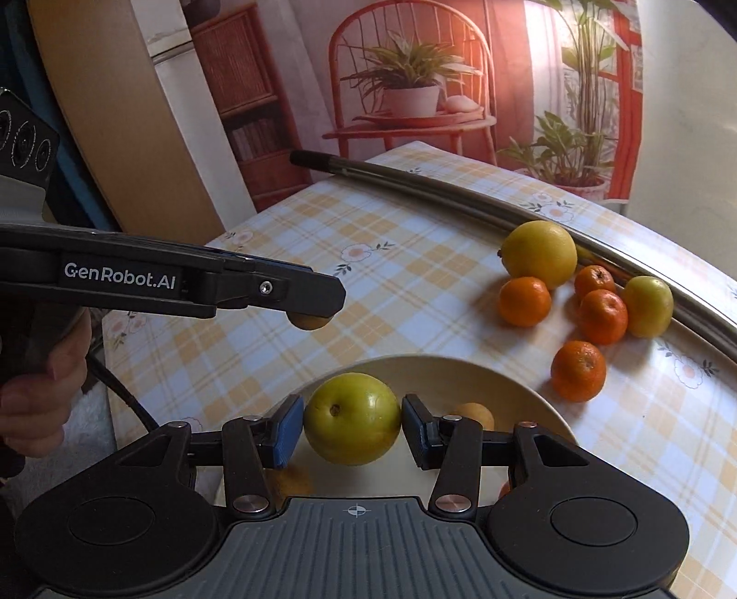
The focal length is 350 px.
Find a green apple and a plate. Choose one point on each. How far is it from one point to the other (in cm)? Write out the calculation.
Green apple: at (353, 417), depth ≈ 11.9 cm
Plate: at (514, 387), depth ≈ 17.4 cm
Offset in the image plane ≈ 9.0 cm
Depth offset = 17.4 - 11.9 = 5.5 cm
Distance = √(offset in the image plane² + depth offset²) = √(9.0² + 5.5²) = 10.5 cm
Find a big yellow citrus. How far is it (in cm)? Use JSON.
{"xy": [539, 252], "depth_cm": 22.0}
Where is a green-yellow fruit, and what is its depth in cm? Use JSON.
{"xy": [647, 307], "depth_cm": 17.5}
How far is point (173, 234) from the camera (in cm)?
105.8
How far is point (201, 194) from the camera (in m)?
1.057
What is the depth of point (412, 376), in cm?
20.4
